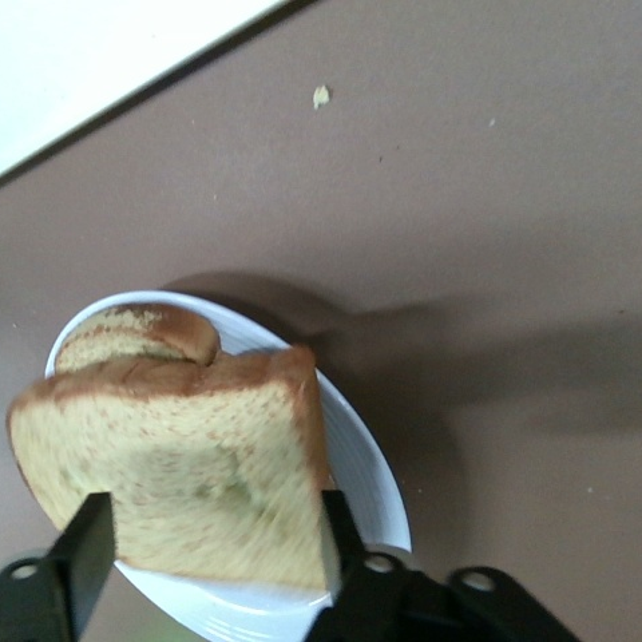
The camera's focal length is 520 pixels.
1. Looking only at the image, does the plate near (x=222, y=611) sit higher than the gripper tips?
no
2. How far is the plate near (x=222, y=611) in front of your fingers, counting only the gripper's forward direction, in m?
0.087 m
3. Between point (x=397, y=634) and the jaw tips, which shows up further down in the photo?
point (x=397, y=634)
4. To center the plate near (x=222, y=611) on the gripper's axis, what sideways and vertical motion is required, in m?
left: 0.002 m and down: 0.098 m
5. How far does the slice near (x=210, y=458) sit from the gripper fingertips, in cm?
1.9 cm
